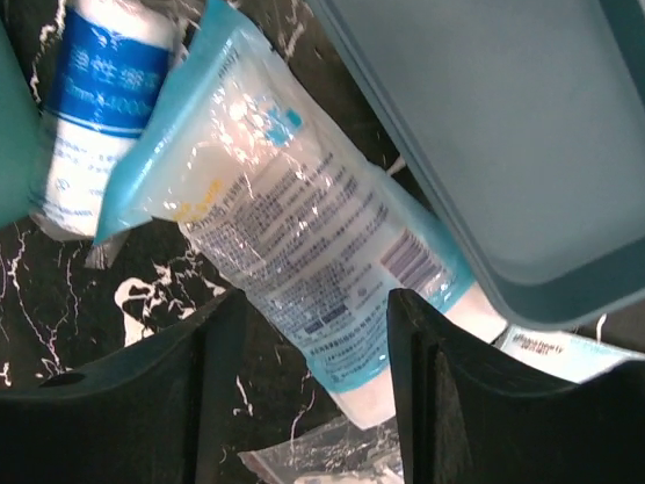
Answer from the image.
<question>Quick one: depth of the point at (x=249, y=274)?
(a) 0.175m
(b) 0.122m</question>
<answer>a</answer>
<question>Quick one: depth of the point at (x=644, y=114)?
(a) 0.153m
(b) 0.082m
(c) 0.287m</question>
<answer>a</answer>
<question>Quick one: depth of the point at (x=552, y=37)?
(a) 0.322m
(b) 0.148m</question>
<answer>b</answer>
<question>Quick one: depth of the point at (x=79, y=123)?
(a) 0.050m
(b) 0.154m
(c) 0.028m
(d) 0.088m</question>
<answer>b</answer>
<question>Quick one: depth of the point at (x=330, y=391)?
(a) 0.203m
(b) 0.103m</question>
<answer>a</answer>
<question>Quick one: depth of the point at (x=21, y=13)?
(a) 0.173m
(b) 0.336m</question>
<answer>a</answer>
